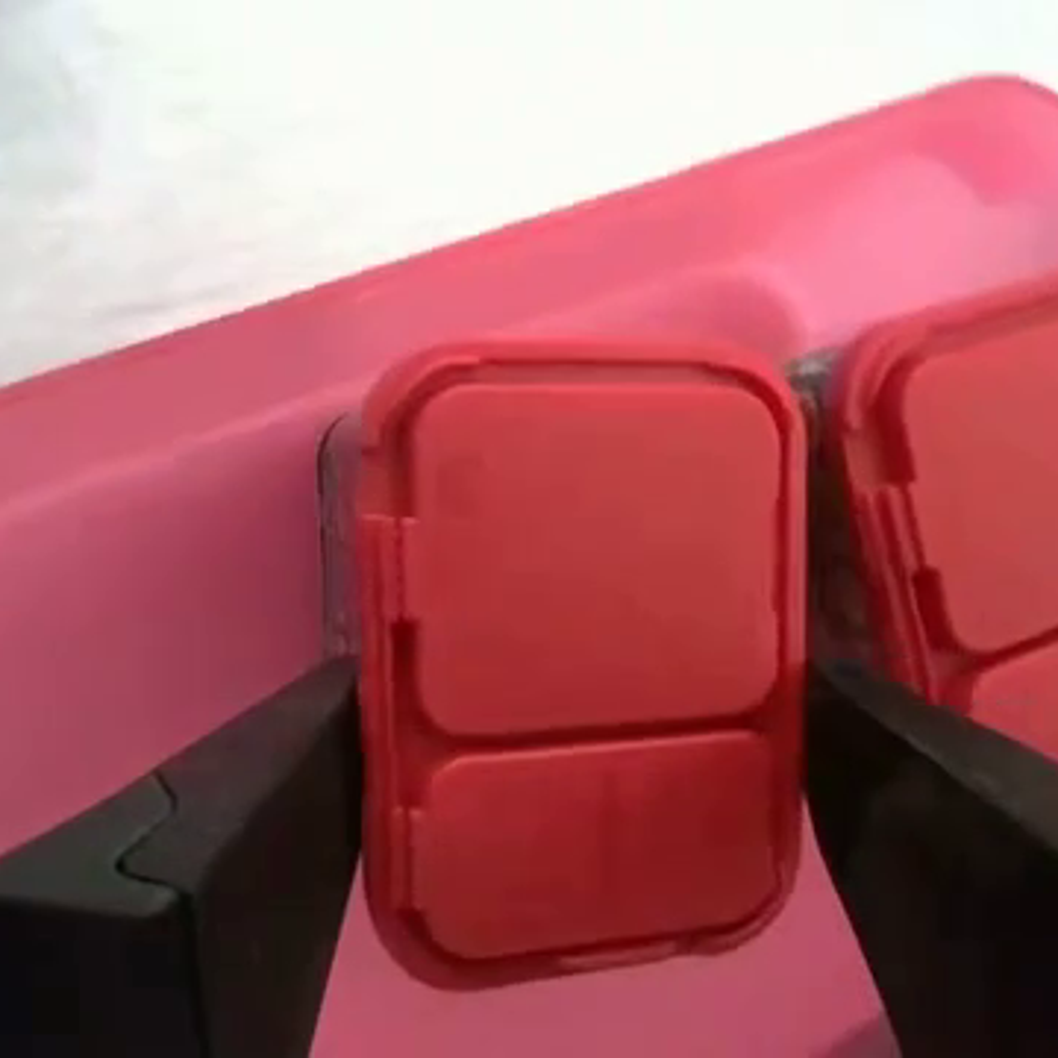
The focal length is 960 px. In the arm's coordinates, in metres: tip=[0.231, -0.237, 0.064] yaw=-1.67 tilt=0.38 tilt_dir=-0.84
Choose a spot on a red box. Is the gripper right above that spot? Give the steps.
Red box: at (580, 695)
Spot straight below the gripper: (596, 703)
Offset right in the image ≈ -0.003 m
Offset up in the image ≈ 0.003 m
Image right, in the arm's axes = (cos(yaw), sin(yaw)) = (cos(-1.67), sin(-1.67)) = (-0.099, -0.995)
Image up, in the arm's axes = (-sin(yaw), cos(yaw)) = (0.995, -0.099)
Move = offset right · image right + offset up · image up = -0.003 · (-0.099, -0.995) + 0.003 · (0.995, -0.099) = (0.003, 0.003) m
Target = tip + move = (0.231, -0.237) + (0.003, 0.003) = (0.234, -0.234) m
Distance to move = √(0.003² + 0.003²) = 0.004 m
Lined up (within 0.02 m)? 0.004 < 0.02, so yes
